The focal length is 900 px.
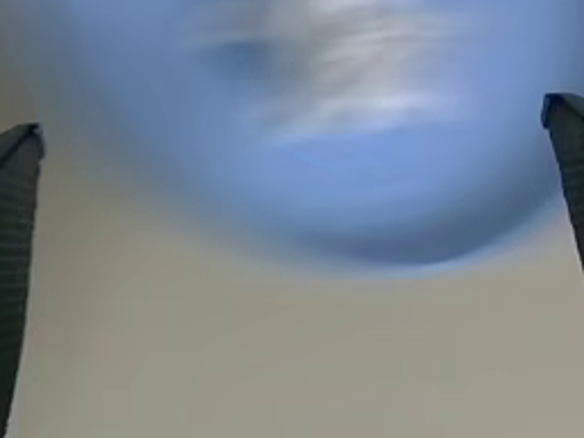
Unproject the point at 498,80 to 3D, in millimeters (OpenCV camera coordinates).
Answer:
(65, -44, 283)

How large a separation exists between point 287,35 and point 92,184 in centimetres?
7.0

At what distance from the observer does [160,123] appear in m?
0.25

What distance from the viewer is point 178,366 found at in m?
0.24

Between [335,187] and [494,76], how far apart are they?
0.213ft

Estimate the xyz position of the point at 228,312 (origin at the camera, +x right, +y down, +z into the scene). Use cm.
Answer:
(-1.8, 2.5, 25.1)

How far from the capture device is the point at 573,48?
0.969ft

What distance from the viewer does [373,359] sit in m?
0.27

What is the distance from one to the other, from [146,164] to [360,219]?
0.213 ft

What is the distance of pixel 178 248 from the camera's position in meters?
0.25

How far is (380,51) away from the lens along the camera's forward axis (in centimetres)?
26.6

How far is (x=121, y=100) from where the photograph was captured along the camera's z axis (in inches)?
9.61

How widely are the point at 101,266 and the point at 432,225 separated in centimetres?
9.9

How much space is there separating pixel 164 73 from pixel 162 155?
0.02 meters

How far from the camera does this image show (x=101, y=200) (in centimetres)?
24.2

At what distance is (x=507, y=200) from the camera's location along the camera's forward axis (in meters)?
0.28

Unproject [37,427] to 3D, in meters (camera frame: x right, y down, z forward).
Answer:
(-0.064, 0.052, 0.229)

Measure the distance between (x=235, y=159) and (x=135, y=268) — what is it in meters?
0.04
